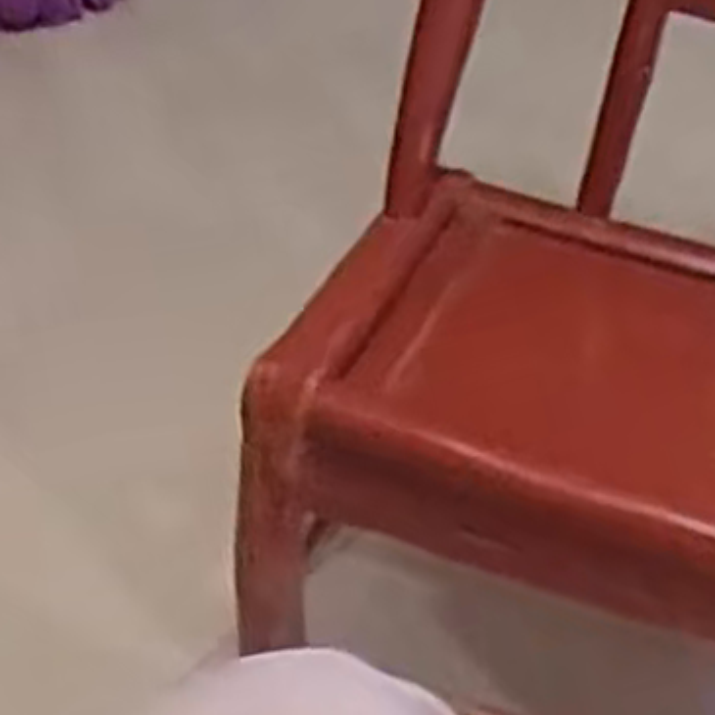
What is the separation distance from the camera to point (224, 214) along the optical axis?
5.562ft

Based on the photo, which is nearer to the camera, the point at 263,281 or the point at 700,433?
the point at 700,433

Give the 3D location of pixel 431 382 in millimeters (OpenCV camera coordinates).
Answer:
(54, 18, 1072)

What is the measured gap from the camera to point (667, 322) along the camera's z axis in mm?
968

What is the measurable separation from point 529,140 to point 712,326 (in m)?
0.758

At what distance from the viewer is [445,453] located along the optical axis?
819mm

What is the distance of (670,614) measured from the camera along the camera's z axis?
81.3 centimetres

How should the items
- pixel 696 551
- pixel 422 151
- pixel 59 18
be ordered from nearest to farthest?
pixel 696 551 → pixel 422 151 → pixel 59 18

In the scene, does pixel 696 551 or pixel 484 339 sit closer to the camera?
pixel 696 551

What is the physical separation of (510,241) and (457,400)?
0.524 feet

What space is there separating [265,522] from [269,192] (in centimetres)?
84.5

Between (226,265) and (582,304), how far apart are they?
75.6cm

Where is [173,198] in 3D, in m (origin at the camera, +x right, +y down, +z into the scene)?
(-0.214, -0.186, 1.720)

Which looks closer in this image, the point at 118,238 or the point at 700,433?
the point at 700,433

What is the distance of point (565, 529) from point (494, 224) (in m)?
0.231

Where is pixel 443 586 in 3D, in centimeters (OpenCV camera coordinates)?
(6.4, 16.8, 110.3)

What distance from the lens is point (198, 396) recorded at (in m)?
1.652

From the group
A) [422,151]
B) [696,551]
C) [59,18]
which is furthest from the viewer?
[59,18]

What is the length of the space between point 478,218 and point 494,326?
96 mm

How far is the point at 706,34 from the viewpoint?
87.5cm

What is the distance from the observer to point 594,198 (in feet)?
3.113

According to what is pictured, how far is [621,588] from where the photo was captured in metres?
0.822

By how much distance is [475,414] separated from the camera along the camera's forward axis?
107.3 centimetres
